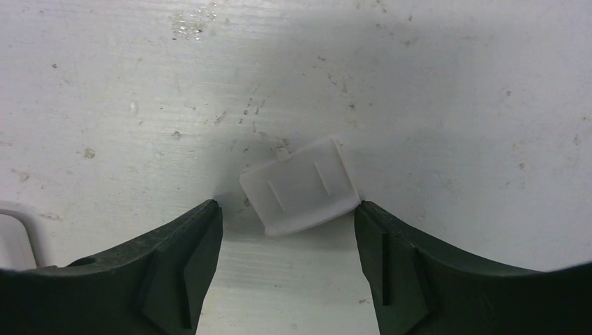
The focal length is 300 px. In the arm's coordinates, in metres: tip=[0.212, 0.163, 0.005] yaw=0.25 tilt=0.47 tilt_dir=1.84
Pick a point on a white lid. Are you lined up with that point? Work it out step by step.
White lid: at (299, 190)
Spot straight below the gripper: (287, 203)
Error right in the image ≈ 0.005 m
Error up in the image ≈ 0.008 m
Image right, in the arm's axes = (cos(yaw), sin(yaw)) = (cos(0.25), sin(0.25)) = (0.969, 0.247)
Image up, in the arm's axes = (-sin(yaw), cos(yaw)) = (-0.247, 0.969)
Move = error right · image right + error up · image up = 0.005 · (0.969, 0.247) + 0.008 · (-0.247, 0.969) = (0.003, 0.009) m
Goal = tip + move = (0.212, 0.163) + (0.003, 0.009) = (0.215, 0.172) m
Length of the move = √(0.003² + 0.009²) = 0.009 m
Lined up (within 0.02 m)? 0.009 < 0.02, so yes
